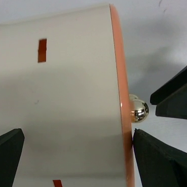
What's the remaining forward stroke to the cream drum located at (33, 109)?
0.9 cm

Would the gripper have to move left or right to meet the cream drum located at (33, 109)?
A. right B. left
B

